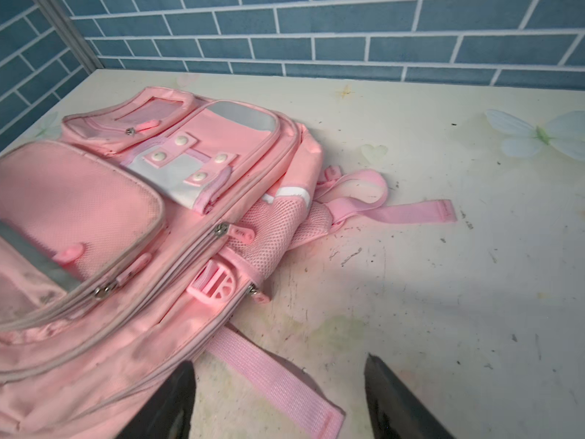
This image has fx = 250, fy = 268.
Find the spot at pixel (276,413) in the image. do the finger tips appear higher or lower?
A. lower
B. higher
B.
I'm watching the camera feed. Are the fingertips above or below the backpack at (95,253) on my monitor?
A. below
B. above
A.
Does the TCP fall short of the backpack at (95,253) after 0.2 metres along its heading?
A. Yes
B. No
B.
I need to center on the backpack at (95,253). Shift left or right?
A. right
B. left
B.
